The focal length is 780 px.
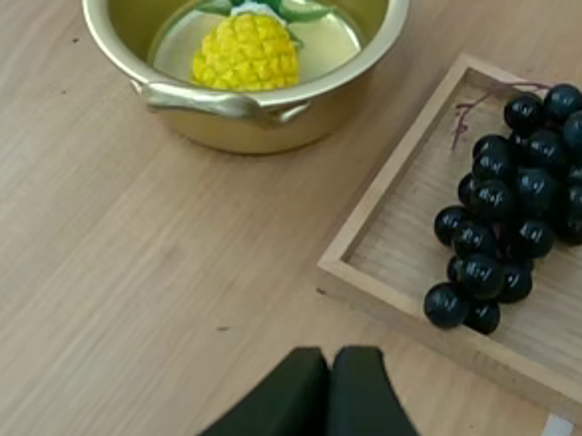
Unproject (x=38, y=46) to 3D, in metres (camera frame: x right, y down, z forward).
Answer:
(-0.147, -0.103, 0.483)

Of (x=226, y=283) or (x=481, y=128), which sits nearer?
(x=226, y=283)

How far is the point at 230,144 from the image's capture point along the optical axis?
0.417 meters

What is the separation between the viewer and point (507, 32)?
1.553 ft

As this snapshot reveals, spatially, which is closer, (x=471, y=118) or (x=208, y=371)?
(x=208, y=371)

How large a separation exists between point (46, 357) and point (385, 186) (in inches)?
6.98

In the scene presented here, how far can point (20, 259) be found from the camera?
1.343 feet

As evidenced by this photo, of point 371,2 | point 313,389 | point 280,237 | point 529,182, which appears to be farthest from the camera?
point 371,2

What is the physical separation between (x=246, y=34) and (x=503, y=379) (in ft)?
0.707

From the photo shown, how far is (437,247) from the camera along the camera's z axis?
0.388 meters

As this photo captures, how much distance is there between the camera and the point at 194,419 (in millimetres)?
362

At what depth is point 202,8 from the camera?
1.544 feet

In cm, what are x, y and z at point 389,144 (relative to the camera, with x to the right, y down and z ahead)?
(5.6, -4.2, 43.4)

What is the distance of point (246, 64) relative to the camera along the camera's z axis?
0.397 metres

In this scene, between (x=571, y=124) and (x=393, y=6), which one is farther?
(x=393, y=6)

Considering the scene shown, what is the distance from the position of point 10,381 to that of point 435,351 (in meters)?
0.193

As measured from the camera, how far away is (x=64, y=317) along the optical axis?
1.286ft

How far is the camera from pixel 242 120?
1.189 feet

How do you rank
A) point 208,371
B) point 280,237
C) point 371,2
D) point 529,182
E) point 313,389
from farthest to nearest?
point 371,2 > point 280,237 > point 208,371 > point 529,182 > point 313,389

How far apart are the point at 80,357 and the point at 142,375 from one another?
0.100 ft

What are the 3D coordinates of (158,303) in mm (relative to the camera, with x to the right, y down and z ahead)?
(-62, 41, 392)

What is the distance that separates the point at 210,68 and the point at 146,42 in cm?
6.7

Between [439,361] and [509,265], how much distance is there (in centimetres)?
5.8
